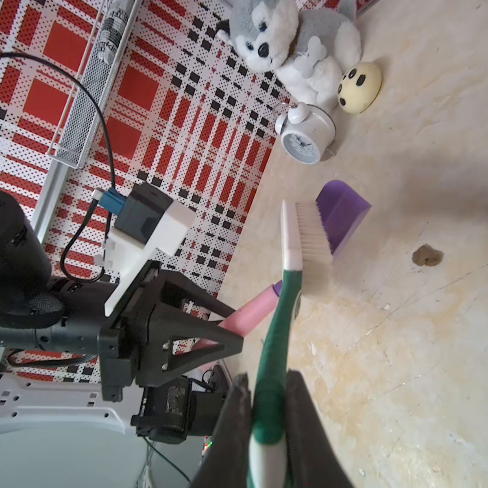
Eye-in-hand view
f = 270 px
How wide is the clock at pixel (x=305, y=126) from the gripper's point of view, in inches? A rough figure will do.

4 inches wide.

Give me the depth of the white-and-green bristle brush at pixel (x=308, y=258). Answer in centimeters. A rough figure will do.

The white-and-green bristle brush at pixel (x=308, y=258) sits about 16 centimeters away.

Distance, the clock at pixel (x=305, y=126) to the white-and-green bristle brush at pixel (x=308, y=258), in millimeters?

It comes to 318 millimeters.

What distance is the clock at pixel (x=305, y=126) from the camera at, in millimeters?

The clock at pixel (x=305, y=126) sits about 420 millimeters away.

